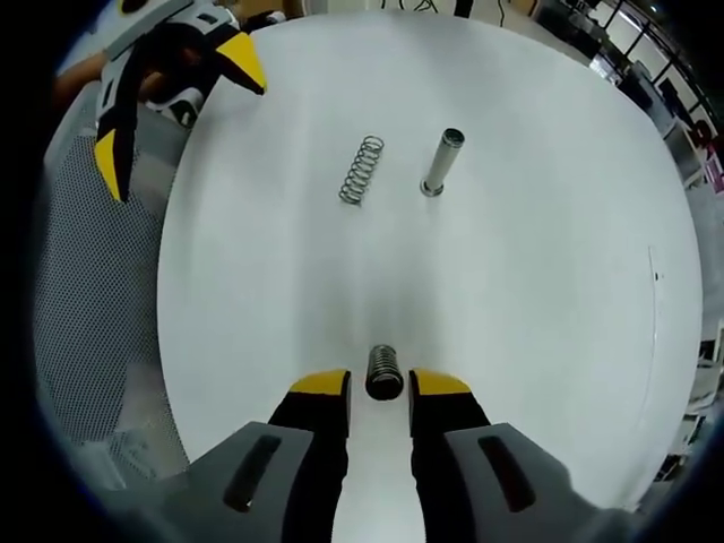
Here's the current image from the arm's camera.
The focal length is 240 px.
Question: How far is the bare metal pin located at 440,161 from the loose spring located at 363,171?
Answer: The real-world distance between the bare metal pin located at 440,161 and the loose spring located at 363,171 is approximately 6.0 cm.

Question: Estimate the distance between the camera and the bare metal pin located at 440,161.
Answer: The depth of the bare metal pin located at 440,161 is 12.1 cm.

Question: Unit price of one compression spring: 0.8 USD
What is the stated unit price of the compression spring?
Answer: 0.8 USD

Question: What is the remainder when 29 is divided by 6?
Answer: 5

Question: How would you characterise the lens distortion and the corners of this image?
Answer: Strong fisheye distortion with dark corners

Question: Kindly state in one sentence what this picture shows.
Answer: The picture shows a wide-angle view of a white table holding a few small metal parts, including a spring and a pin, with yellow-tipped grippers at the bottom and upper left.

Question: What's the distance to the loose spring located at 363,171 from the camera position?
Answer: The loose spring located at 363,171 appears at a camera distance of 16.2 cm.

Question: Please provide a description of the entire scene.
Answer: A gripper with yellow-tipped black fingers is positioned over a white tabletop, with a dark cylindrical part bearing a coil between its fingers. A loose metal spring and a headed metal pin rest further away on the table. Another yellow-tipped gripper is visible at the upper left, above a grey mesh surface, and a cluttered room appears in the background.

